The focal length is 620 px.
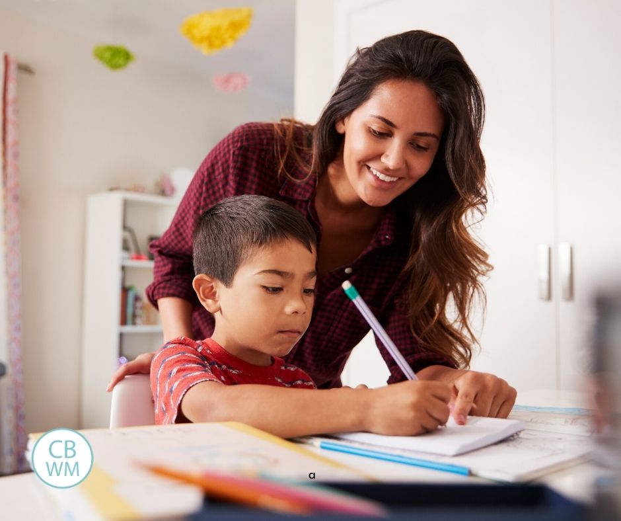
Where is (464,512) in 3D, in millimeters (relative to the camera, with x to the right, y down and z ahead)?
(68, 111, 276)

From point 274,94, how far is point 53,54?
193 cm

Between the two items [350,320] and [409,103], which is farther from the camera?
[350,320]

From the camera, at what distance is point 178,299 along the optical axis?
4.15 ft

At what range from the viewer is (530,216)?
2350mm

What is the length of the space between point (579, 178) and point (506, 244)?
0.36 m

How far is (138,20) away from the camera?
4031 mm

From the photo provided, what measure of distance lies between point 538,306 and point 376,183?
4.34 ft

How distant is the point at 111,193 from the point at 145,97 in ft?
3.10

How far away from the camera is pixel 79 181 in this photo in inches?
170

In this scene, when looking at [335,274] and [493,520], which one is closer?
[493,520]

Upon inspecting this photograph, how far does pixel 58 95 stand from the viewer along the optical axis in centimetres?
421

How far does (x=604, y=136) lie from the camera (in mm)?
2178

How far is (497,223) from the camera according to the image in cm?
243

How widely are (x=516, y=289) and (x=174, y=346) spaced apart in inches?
69.8

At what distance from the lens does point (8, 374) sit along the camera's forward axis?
3742mm

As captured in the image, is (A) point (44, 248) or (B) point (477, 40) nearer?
(B) point (477, 40)

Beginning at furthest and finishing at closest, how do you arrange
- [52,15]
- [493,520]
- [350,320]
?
[52,15] > [350,320] > [493,520]

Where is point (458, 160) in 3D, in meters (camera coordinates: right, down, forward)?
(0.30, -0.20, 1.26)

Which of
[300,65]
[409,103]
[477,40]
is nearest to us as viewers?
[409,103]

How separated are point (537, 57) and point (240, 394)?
2106 mm

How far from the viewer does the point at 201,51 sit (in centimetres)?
453

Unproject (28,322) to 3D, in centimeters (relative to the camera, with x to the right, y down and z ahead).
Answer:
(-182, 40, 404)
